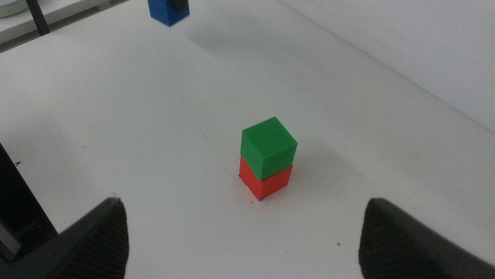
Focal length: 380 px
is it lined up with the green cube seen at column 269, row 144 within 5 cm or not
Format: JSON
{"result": false}
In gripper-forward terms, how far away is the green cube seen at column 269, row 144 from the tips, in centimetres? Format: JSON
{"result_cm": 33.2}
